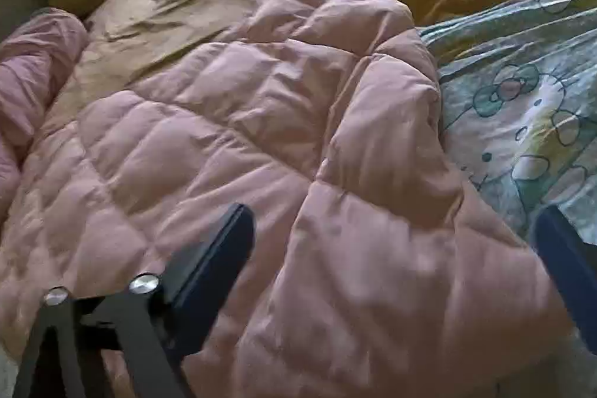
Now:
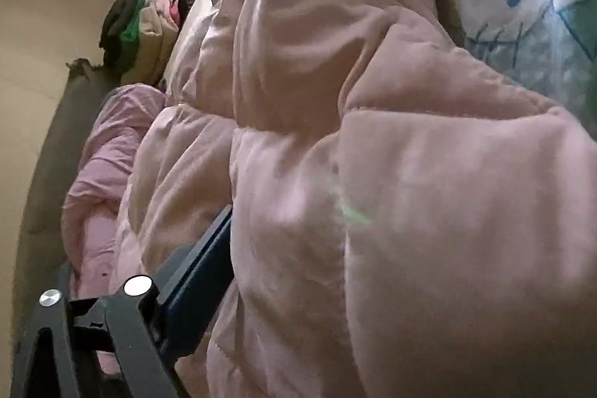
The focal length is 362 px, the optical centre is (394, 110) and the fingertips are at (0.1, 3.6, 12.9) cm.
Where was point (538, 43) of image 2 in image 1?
[494, 192]
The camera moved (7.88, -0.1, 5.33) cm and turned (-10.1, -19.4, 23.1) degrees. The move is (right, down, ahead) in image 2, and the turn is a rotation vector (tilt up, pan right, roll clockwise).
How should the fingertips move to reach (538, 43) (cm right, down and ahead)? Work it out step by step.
In image 1: (494, 192)
Lens distortion: small
With the camera's turn undone = (494, 192) rotated by (10.1, 19.4, -23.1) degrees = (657, 56)
Parallax in x = 657 − 538 = 119 px
Pixels from centre = 657 − 394 = 263 px
Depth = (focal length × move right − pixels from centre × move ahead) / parallax = (362 × 7.88 − 263 × 5.33) / 119 = (2852.56 − 1401.79) / 119 = 1450.77 / 119 = 12.2 cm
Right of the camera ≈ 5.2 cm
Down from the camera ≈ -2.4 cm
From the fingertips = (right, down, depth) − fingertips = (5.2, -2.4, 12.2) − (0.1, 3.6, 12.9) = (5.1, -6.0, -0.7) cm
Between the fingers? no
